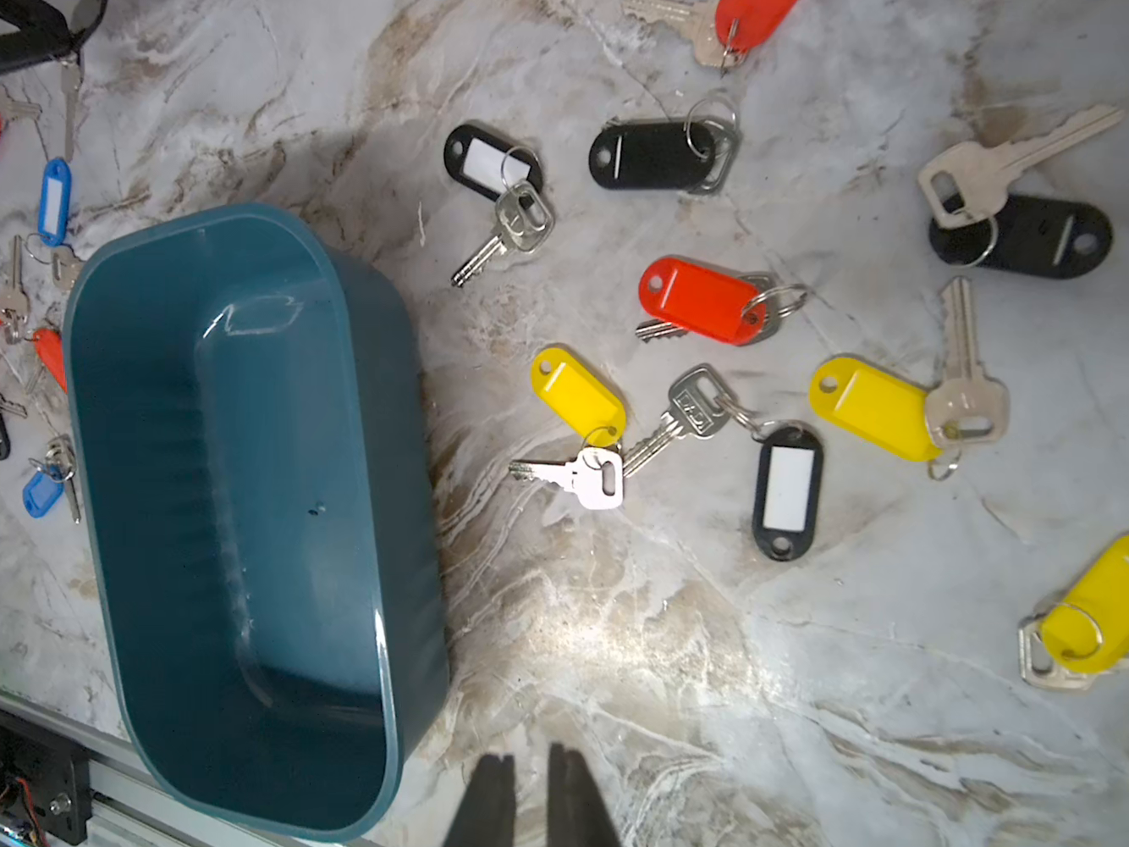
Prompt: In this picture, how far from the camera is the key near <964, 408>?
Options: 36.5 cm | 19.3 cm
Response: 19.3 cm

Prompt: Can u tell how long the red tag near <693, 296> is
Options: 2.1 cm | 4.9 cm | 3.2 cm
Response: 4.9 cm

